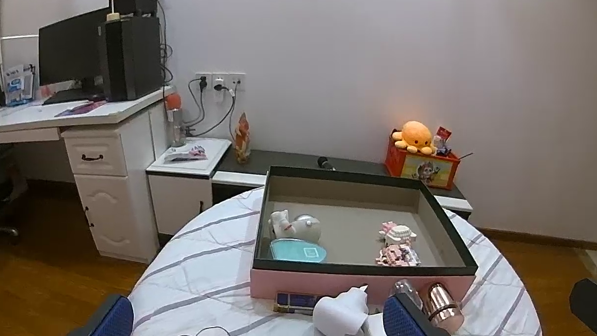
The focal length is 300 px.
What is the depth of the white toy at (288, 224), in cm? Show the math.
Actual span ≈ 6.6 cm
Opposite edges: (270, 222), (320, 229)
Span in pixels = sqrt((320 - 270)^2 + (229 - 222)^2) = 50 px
Distance from the camera = focal length * actual span / span in pixels = 300 * 6.6 / 50 = 39.6 cm
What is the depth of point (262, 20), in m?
1.196
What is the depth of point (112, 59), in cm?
105.5
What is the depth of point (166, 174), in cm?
124.9
